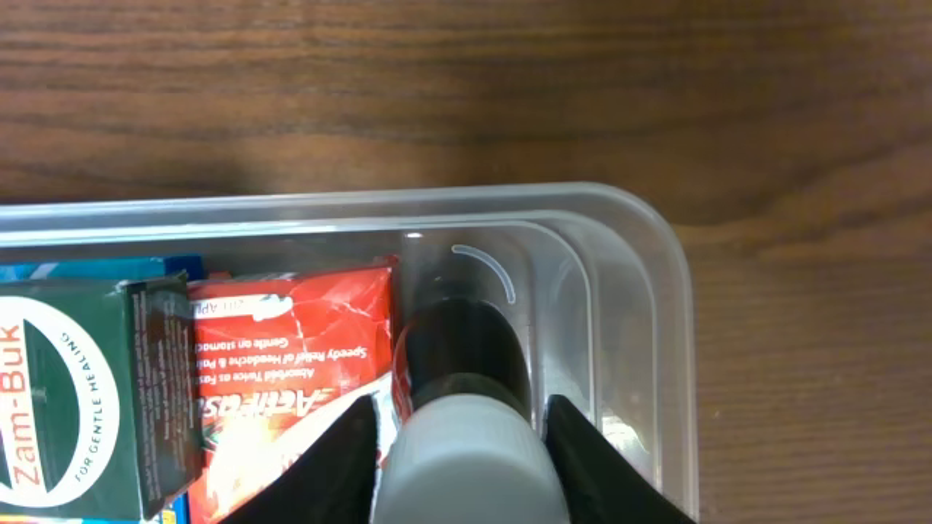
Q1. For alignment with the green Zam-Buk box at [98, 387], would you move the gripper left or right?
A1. For the green Zam-Buk box at [98, 387], it's left.

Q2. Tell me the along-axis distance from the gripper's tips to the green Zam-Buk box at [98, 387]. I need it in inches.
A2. About 0.9 inches along the axis.

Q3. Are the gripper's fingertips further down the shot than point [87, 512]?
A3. No.

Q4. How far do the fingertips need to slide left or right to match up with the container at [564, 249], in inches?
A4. Should be 1.5 inches right.

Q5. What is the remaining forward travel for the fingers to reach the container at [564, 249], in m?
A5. About 0.091 metres.

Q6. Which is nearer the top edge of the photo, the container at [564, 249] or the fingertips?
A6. The container at [564, 249] is closer to the top edge than the fingertips.

